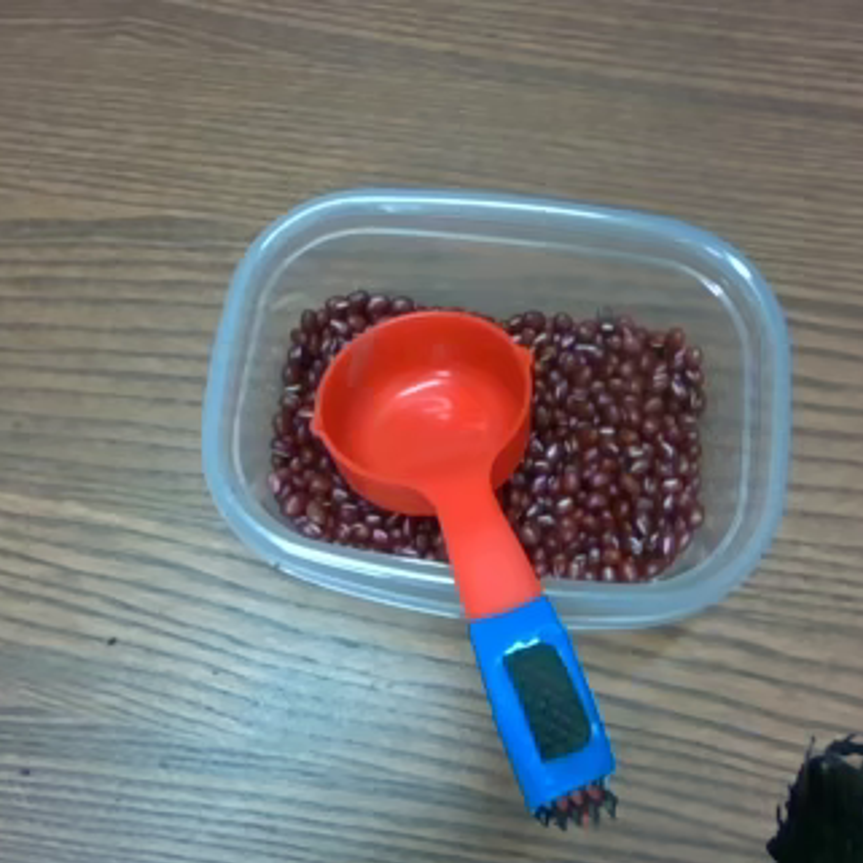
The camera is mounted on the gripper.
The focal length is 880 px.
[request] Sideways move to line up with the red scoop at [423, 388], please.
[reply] Relative to the jaws, the side-to-side position of the red scoop at [423, 388] is 17mm right.
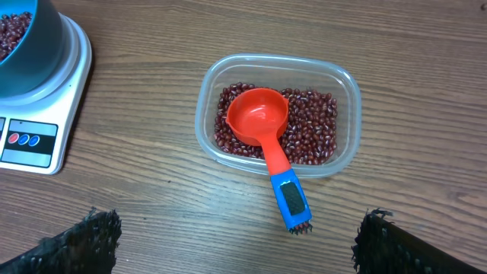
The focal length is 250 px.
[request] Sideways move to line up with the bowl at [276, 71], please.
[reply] Relative to the jaws, the side-to-side position of the bowl at [276, 71] is 37mm right.
